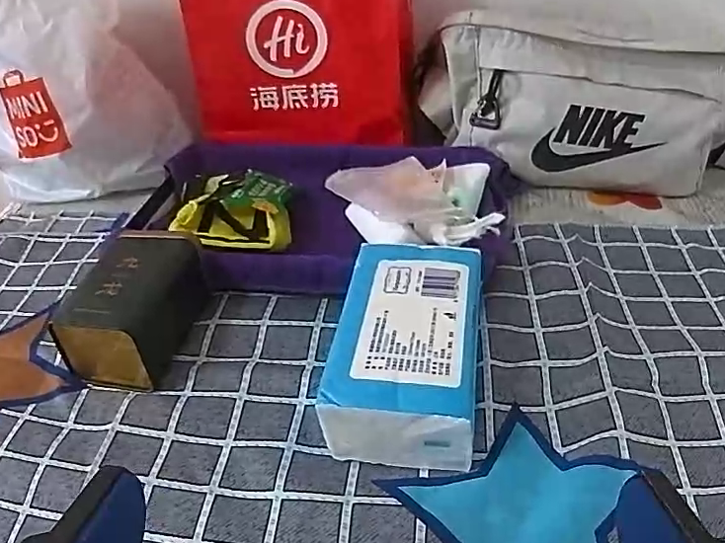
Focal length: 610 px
- I'd like to know the width of the box at pixel (394,397). Roughly is fine.
- About 3 inches.
- What distance is the red paper bag at pixel (295,13) from the camera at? Roughly is fine.
- I'd estimate 22 inches.
- What's nearer the camera in this picture, the box at pixel (394,397) or the grey Nike bag at pixel (580,107)?
- Closer: the box
